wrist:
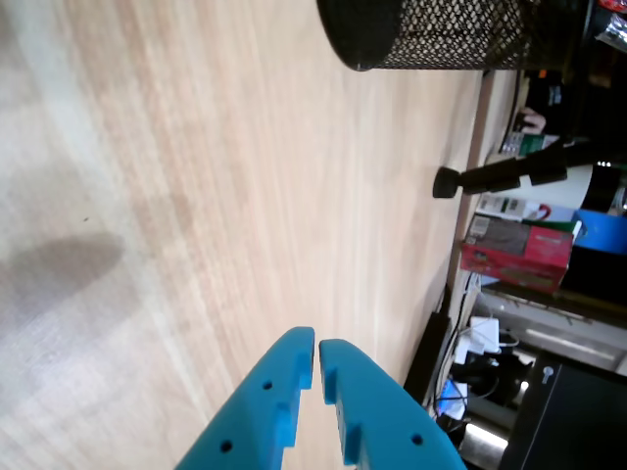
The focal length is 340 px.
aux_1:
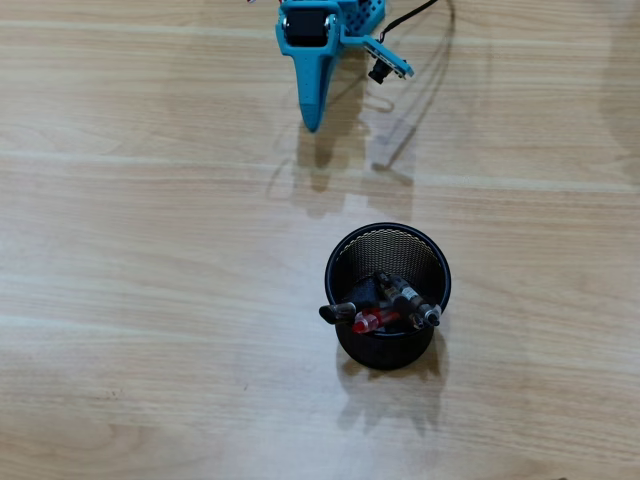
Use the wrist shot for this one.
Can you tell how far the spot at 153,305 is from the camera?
roughly 0.140 m
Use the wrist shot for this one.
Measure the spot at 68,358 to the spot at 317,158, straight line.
roughly 0.160 m
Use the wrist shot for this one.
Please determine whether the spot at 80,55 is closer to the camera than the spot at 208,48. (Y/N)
Y
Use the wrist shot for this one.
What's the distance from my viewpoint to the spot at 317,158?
roughly 0.205 m
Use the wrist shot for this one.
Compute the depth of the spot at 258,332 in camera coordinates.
roughly 0.204 m
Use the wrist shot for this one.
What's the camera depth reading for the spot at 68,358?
roughly 0.118 m
